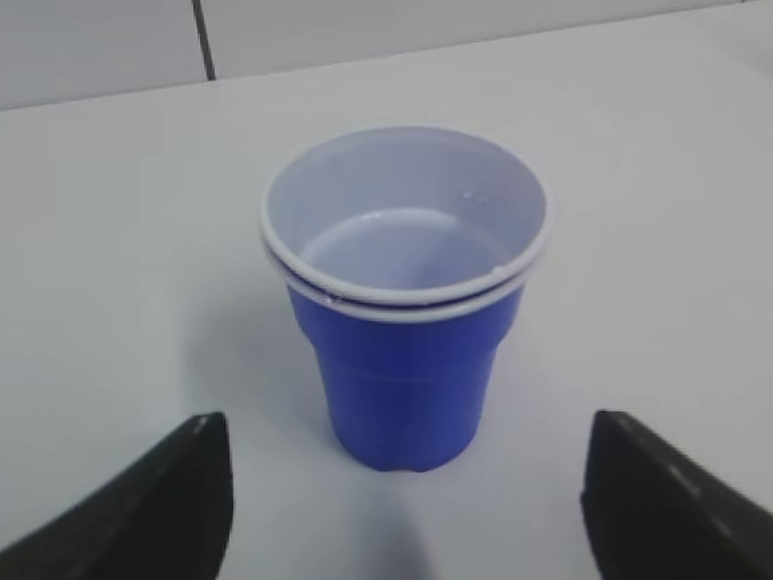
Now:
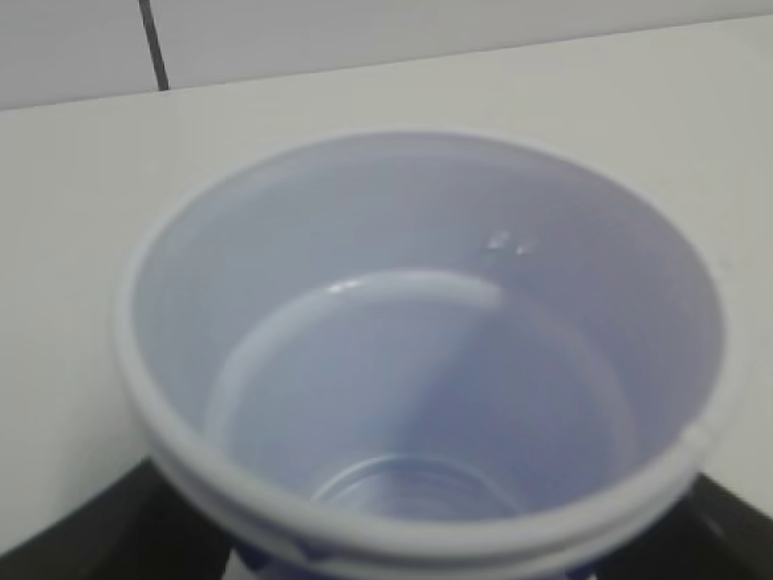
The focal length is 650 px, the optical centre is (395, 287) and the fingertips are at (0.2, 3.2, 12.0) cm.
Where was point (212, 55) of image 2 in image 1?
[250, 50]
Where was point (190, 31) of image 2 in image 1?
[232, 31]
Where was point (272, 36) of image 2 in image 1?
[297, 34]
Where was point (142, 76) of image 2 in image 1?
[193, 68]
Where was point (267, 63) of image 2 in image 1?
[293, 55]
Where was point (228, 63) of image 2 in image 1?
[263, 56]
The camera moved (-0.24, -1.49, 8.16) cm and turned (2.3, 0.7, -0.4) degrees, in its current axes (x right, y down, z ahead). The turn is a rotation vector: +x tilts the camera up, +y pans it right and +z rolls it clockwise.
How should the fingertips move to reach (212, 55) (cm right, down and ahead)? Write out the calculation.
In image 1: (250, 50)
Lens distortion: small
Corrected for the turn = (250, 50) rotated by (-2.3, -0.7, 0.4) degrees = (245, 78)
Parallax in x = 245 - 212 = 33 px
Pixels from centre = 245 - 395 = -150 px
Depth = (focal length * move right - pixels from centre * move ahead) / parallax = (650 * (-0.24) - (-150) * 8.16) / 33 = (-156 - (-1224)) / 33 = 1068 / 33 = 32.4 cm
Right of the camera: about -9.0 cm
Down from the camera: about -11.5 cm
Offset = (right, down, depth) - fingertips = (-9.0, -11.5, 32.4) - (0.2, 3.2, 12.0) = (-9.2, -14.7, 20.4) cm
Is that point where the fingertips would close? no
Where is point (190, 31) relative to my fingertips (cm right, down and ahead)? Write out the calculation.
In image 1: (232, 31)
Lens distortion: small
Corrected for the turn = (232, 31) rotated by (-2.3, -0.7, 0.4) degrees = (228, 59)
Parallax in x = 228 - 190 = 38 px
Pixels from centre = 228 - 395 = -167 px
Depth = (focal length * move right - pixels from centre * move ahead) / parallax = (650 * (-0.24) - (-167) * 8.16) / 38 = (-156 - (-1362.72)) / 38 = 1206.72 / 38 = 31.8 cm
Right of the camera: about -9.9 cm
Down from the camera: about -12.4 cm
Offset = (right, down, depth) - fingertips = (-9.9, -12.4, 31.8) - (0.2, 3.2, 12.0) = (-10.1, -15.6, 19.8) cm
Is that point where the fingertips would close? no
